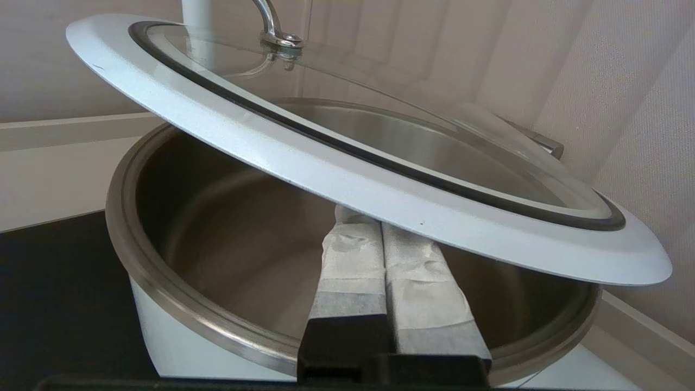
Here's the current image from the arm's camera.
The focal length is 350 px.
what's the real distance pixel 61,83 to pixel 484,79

Around 52.4 cm

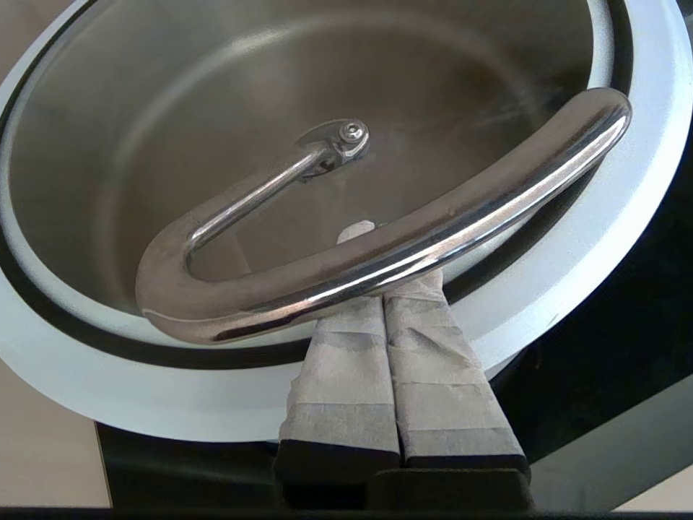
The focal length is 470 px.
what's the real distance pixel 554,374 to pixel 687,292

Around 9.6 cm

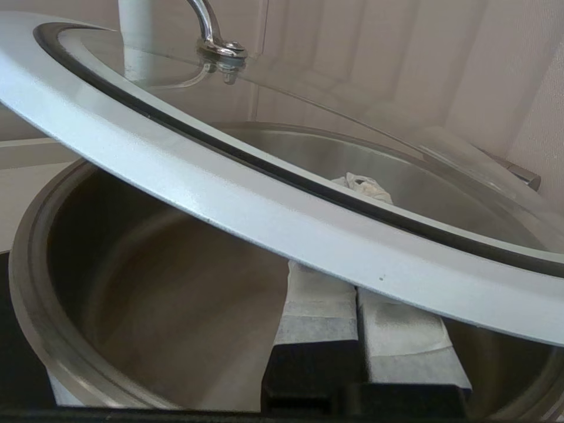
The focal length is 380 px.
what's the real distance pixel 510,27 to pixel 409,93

Around 11.7 cm

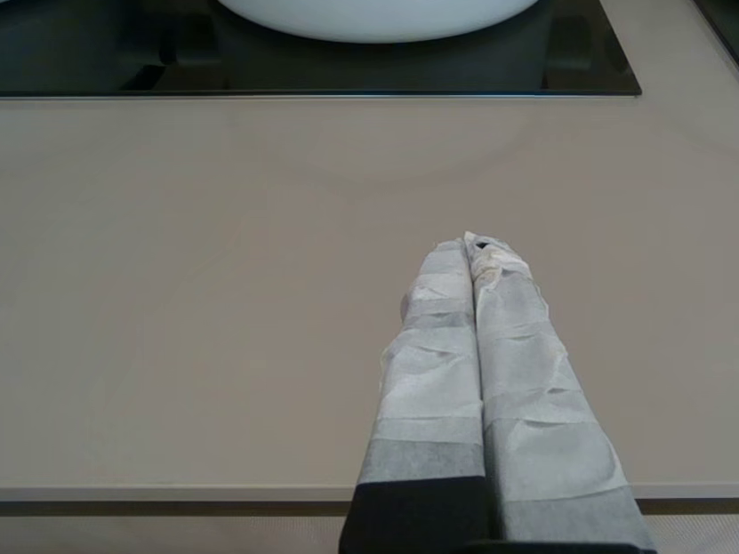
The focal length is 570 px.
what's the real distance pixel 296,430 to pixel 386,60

Around 27.9 cm

